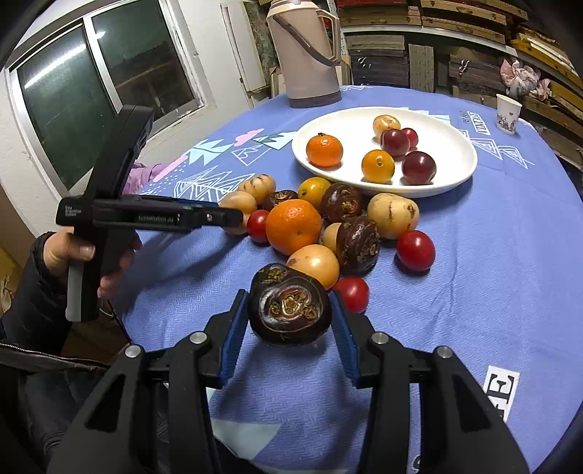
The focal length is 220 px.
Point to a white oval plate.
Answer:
[463, 171]

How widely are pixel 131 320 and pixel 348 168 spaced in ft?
1.01

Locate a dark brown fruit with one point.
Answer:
[290,305]

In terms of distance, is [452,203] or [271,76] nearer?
[452,203]

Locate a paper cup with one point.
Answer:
[508, 113]

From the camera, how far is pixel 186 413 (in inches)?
1.56

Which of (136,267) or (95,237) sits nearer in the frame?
(95,237)

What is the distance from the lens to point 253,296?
0.357 feet

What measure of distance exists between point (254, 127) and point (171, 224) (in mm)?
437

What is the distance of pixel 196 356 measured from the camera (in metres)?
0.06

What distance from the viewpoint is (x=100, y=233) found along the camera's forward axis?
0.13m

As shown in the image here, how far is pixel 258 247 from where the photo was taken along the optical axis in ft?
0.71

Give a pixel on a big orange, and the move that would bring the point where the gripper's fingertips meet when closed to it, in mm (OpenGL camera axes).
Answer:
[293, 226], offset (3, 47, -45)

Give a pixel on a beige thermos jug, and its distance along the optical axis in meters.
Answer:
(306, 55), 0.418 meters

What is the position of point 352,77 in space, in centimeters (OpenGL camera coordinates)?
(43.8, 110.3, -117.3)

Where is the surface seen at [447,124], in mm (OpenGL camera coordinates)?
(248, 181, -249)

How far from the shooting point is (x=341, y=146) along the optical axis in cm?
25.4

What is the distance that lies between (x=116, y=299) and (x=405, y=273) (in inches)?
12.44

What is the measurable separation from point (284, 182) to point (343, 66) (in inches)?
53.54

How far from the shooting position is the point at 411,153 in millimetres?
199

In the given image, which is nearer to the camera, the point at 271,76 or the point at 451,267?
the point at 451,267

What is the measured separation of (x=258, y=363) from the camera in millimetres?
137
